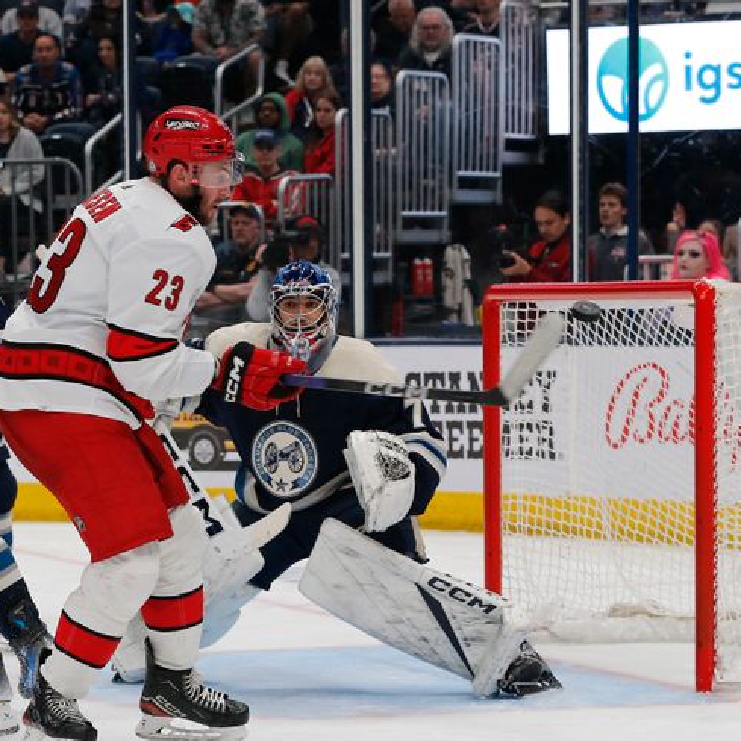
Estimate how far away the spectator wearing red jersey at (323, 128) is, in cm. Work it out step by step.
Endpoints: (323, 93), (318, 174)
Physical size ≈ 36.5 cm
Size in the image = sqrt((323 - 318)^2 + (174 - 93)^2) = 81 px
Focal length ≈ 3730 px
Depth = focal length * physical size / size in the image = 3730 * 36.5 / 81 = 1680.8 cm
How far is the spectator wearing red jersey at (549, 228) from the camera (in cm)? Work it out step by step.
Endpoints: (550, 190), (550, 282)
Physical size ≈ 36.6 cm
Size in the image = 282 - 190 = 92 px
Depth = focal length * physical size / size in the image = 3730 * 36.6 / 92 = 1483.9 cm
